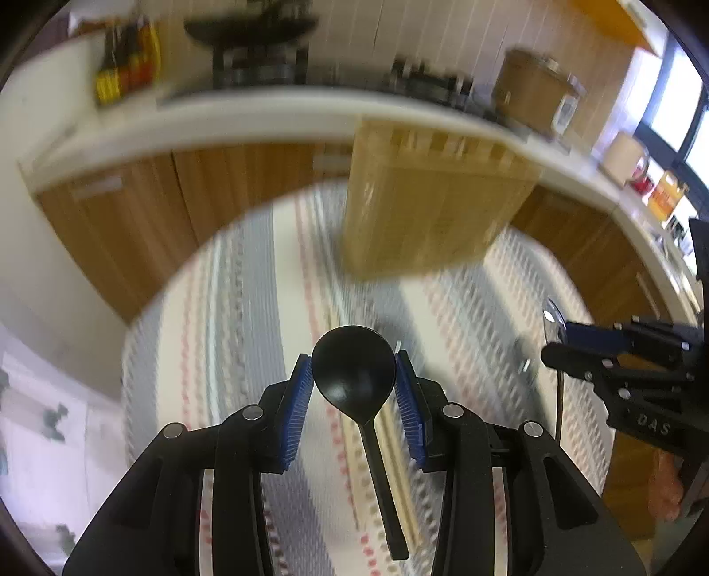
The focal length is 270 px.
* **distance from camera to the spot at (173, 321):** 22.6 cm
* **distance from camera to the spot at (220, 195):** 40.5 cm
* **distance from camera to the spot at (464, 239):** 26.9 cm
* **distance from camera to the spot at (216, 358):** 21.5 cm
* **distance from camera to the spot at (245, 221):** 30.7 cm
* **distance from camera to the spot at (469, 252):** 29.6 cm
